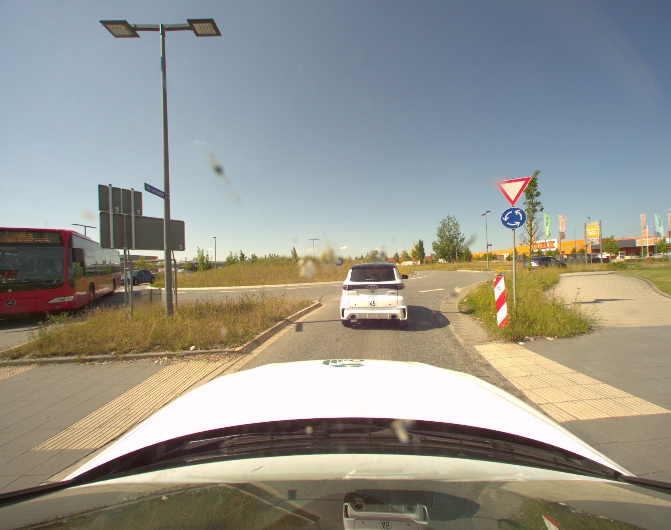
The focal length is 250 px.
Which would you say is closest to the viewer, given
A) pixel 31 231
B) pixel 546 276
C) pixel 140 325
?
pixel 140 325

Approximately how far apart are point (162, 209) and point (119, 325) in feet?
8.69

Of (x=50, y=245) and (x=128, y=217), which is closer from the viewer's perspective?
(x=128, y=217)

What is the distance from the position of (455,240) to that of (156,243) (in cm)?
5826

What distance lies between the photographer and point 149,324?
5.32m

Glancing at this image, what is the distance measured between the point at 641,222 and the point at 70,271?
8057 centimetres

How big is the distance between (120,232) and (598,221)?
5884 centimetres

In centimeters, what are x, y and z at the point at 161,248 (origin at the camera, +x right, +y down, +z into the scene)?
(-489, -44, 728)

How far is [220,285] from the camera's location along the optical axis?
16887mm

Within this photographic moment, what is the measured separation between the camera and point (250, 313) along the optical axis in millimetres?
6332

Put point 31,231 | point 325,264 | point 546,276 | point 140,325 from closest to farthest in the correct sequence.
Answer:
point 140,325
point 31,231
point 546,276
point 325,264

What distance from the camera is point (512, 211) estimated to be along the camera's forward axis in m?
6.89

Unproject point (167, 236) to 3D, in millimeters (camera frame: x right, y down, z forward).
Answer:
(-4804, -815, 7384)

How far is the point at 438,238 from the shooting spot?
185 feet

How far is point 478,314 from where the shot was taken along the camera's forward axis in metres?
6.19

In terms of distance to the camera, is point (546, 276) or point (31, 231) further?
point (546, 276)

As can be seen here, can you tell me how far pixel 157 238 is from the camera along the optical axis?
7227mm

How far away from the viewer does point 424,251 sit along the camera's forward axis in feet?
202

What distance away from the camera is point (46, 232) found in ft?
27.4

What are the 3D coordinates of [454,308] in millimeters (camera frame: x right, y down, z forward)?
(3514, 1268, 7421)

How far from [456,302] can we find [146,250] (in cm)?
932

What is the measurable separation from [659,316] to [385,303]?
19.2 feet

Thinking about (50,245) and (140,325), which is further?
(50,245)
